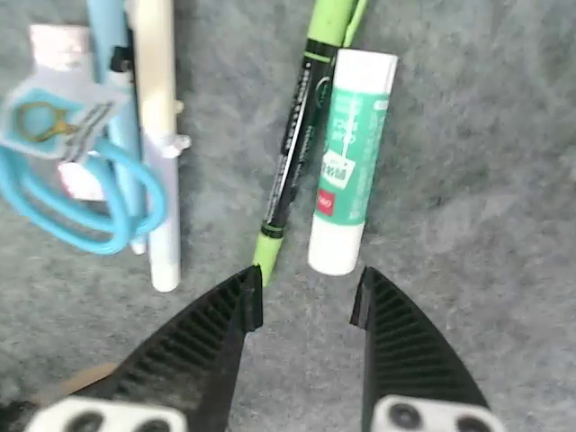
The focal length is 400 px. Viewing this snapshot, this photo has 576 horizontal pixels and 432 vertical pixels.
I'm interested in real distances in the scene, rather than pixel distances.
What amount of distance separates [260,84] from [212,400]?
110mm

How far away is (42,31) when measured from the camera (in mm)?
136

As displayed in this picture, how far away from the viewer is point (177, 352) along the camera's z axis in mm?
93

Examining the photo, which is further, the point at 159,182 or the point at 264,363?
the point at 264,363

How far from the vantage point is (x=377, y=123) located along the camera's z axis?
0.471 ft

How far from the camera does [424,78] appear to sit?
149mm

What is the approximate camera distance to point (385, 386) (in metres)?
0.084

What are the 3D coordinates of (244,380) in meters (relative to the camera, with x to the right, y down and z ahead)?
(-0.027, 0.086, 0.213)

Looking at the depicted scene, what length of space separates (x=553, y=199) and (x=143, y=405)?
16.5cm

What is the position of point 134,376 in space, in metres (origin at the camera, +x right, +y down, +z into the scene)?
(-0.033, 0.033, 0.084)

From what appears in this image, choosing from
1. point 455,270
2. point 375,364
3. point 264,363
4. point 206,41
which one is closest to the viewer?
point 375,364

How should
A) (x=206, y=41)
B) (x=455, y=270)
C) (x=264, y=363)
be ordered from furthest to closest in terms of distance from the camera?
(x=264, y=363)
(x=455, y=270)
(x=206, y=41)

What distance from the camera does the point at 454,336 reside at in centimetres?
19.5

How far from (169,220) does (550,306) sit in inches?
6.81

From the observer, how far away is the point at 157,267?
0.175 m

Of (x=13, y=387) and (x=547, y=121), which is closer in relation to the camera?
(x=547, y=121)

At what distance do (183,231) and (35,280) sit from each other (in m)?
0.079

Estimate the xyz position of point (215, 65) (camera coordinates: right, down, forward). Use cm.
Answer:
(-3.0, -5.6, 15.0)

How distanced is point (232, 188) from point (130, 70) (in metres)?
0.057

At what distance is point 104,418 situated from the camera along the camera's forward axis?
70 mm

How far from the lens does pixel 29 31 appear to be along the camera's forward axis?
0.147 metres

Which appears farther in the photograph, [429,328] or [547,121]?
[547,121]

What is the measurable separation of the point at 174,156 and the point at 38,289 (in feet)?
0.335
